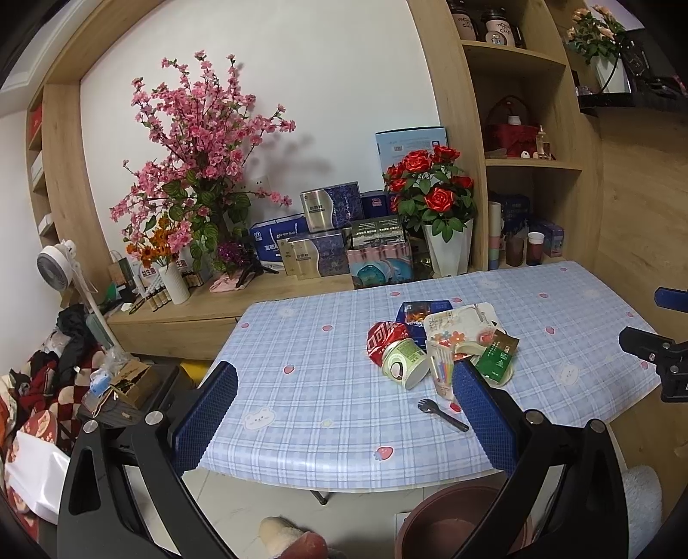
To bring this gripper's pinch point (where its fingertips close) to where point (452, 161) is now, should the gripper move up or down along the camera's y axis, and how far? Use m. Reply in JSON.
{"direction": "up", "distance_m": 0.398}

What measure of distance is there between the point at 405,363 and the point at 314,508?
2.096 feet

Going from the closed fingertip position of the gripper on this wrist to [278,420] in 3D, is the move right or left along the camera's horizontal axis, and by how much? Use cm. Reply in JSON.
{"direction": "left", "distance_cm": 11.7}

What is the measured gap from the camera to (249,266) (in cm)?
113.8

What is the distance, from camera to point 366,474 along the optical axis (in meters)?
0.323

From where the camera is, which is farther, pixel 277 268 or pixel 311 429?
pixel 277 268

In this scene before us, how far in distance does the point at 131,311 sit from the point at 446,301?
1.536 metres

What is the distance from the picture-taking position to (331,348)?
599mm

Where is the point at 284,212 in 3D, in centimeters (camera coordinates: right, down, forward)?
(-25.9, -32.9, 113.2)

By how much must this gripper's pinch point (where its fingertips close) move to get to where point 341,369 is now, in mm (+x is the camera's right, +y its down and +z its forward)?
(-2, 138, 402)

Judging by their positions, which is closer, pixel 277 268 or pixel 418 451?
pixel 418 451

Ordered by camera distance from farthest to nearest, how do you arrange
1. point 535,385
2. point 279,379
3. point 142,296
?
1. point 142,296
2. point 279,379
3. point 535,385

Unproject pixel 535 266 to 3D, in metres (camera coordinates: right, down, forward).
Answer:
(0.654, -0.065, 0.721)

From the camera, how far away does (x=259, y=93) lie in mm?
876

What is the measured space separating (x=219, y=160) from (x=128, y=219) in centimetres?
103.3

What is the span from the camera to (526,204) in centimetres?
88.5

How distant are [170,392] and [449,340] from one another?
1034 mm

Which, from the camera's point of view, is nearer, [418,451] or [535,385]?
[418,451]

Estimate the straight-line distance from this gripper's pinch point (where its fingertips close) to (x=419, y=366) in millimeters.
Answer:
333

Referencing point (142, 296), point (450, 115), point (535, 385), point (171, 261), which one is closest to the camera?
point (535, 385)

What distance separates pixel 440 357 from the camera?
0.435 metres

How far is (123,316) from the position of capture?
1128 mm

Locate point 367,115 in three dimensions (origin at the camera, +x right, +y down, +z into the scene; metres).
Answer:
(0.102, -0.677, 0.896)

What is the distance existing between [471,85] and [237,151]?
0.675m

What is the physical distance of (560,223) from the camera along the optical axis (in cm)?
75.4

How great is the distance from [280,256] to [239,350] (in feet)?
1.840

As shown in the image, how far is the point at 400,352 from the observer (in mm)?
435
